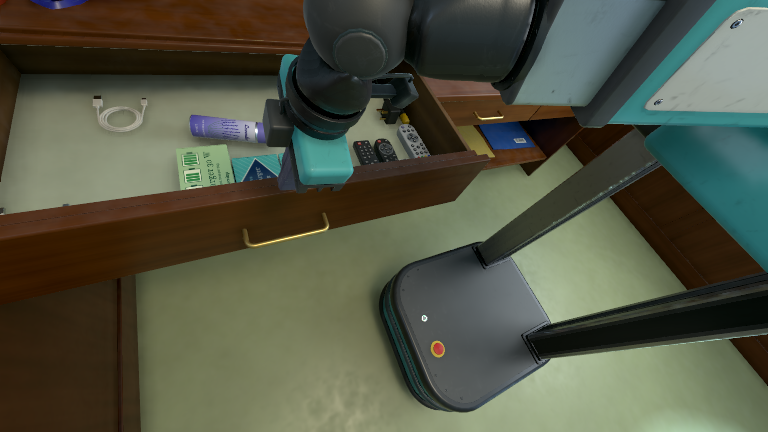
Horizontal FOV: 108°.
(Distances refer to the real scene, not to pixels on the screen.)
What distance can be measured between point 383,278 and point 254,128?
828mm

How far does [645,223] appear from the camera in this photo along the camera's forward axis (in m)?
1.88

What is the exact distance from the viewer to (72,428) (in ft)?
1.90

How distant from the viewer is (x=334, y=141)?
0.27 m

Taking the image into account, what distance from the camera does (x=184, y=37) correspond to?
1.614ft

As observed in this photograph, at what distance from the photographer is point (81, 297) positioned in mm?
699

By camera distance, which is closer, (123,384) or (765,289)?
(765,289)

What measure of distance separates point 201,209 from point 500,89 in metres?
0.41

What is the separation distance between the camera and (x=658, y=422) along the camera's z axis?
4.136 feet

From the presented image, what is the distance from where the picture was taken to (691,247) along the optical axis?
171.3 cm

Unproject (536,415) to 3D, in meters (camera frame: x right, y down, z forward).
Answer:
(0.611, 0.799, 1.131)

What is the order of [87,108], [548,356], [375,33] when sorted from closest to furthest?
[375,33] → [87,108] → [548,356]

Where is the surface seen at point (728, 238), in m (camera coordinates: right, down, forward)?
(1.916, 0.125, 1.571)

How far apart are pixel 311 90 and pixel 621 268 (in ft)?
7.02

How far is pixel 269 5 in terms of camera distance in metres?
0.61

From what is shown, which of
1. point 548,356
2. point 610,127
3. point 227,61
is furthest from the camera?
point 610,127

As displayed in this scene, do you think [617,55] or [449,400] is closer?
[617,55]

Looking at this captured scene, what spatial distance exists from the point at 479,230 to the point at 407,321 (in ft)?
2.68

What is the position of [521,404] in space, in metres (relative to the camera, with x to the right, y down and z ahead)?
(0.553, 0.758, 1.136)

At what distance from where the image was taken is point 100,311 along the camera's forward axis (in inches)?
30.04

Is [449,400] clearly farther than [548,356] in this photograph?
No

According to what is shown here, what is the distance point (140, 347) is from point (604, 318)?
4.513 ft

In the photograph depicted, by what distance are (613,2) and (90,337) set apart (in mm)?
1089
